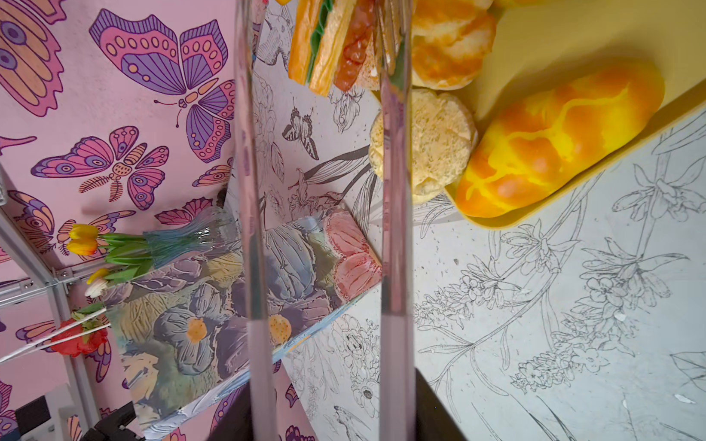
Q1. Which is nearer in depth, the spot at pixel (617, 94) or the spot at pixel (488, 235)?
(A) the spot at pixel (488, 235)
(B) the spot at pixel (617, 94)
A1. B

Q2. In three-dimensional space, how far apart are the spot at pixel (634, 394) and the spot at pixel (617, 94)?
(A) 37 cm
(B) 20 cm
A2. B

Q3. the depth at the spot at pixel (680, 141)?
(A) 17 cm
(B) 2 cm
(C) 4 cm
(D) 8 cm
A3. A

Q4. Need depth of the spot at pixel (634, 394) from the camera.
(A) 12 cm
(B) 22 cm
(C) 41 cm
A4. B

Q5. Of the spot at pixel (654, 294) and the spot at pixel (490, 373), which lies nearer to the camera?
(A) the spot at pixel (654, 294)
(B) the spot at pixel (490, 373)
A5. A

